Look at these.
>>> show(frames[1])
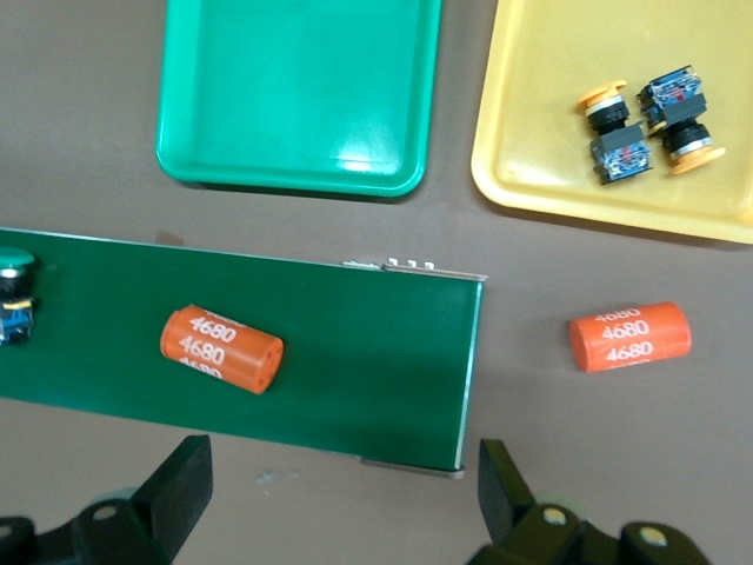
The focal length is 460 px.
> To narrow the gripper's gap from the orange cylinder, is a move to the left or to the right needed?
left
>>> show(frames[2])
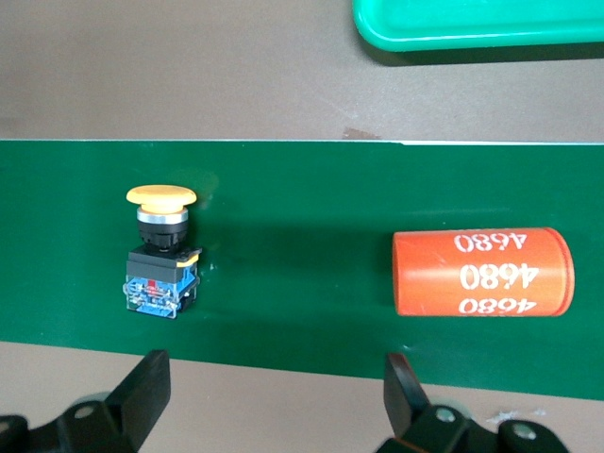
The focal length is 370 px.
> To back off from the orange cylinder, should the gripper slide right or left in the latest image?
left
